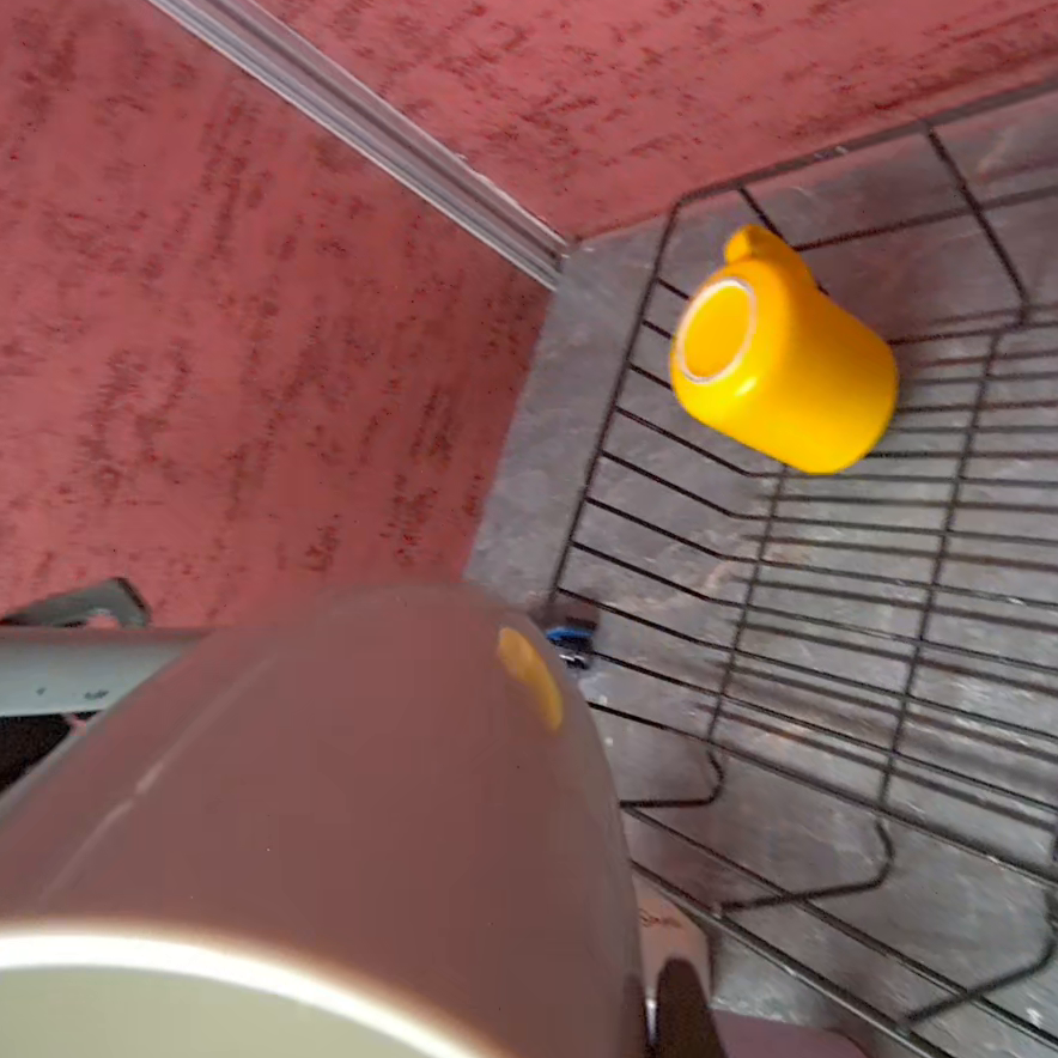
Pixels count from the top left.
the yellow cup at (785, 371) longest visible dimension = 0.12 m
